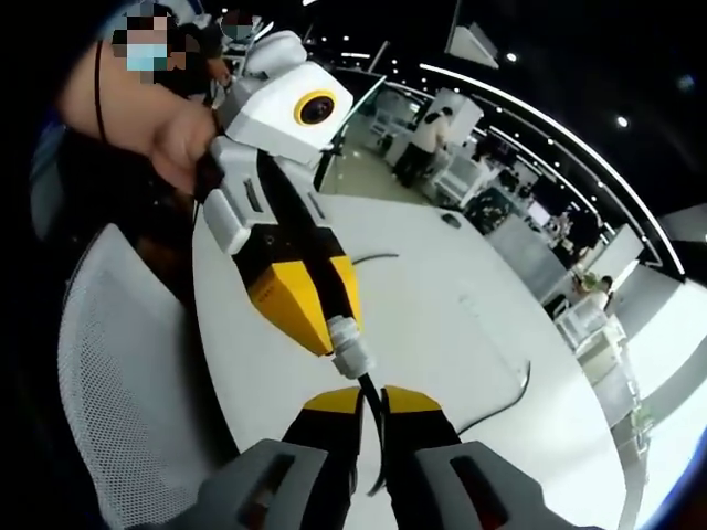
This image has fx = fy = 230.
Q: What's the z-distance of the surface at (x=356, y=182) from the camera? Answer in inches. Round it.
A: 108 inches
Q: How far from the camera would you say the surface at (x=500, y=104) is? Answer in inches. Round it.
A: 131 inches
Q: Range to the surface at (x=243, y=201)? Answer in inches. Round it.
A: 4 inches
